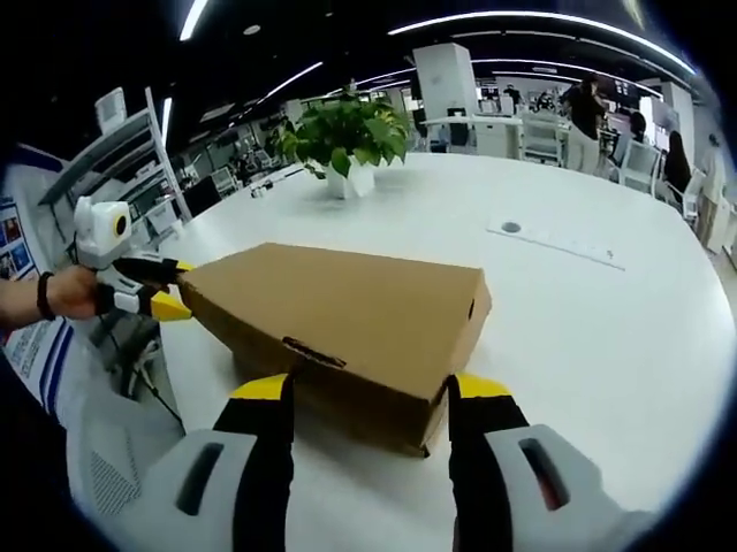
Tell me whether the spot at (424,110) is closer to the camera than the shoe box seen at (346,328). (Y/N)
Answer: N
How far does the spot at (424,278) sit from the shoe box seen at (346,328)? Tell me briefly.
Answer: Around 7.0 centimetres, point to point.
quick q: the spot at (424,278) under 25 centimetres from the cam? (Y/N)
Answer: Y
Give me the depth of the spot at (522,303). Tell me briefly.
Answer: Estimated at 26.2 centimetres.
